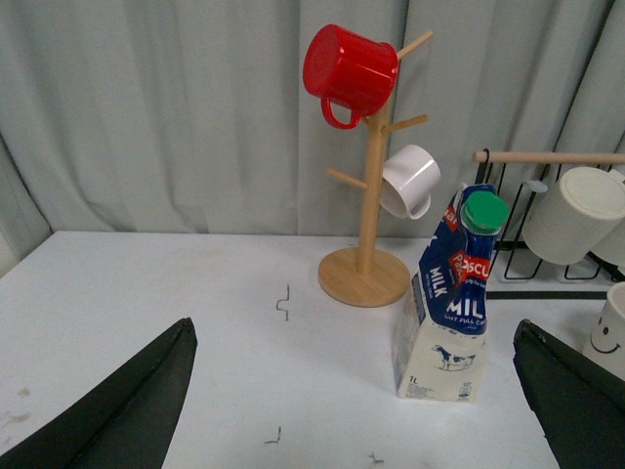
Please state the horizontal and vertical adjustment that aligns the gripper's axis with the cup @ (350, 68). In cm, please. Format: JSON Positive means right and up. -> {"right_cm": 2.5, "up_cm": 2.8}
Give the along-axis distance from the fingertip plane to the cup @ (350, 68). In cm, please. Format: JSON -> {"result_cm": 30.2}
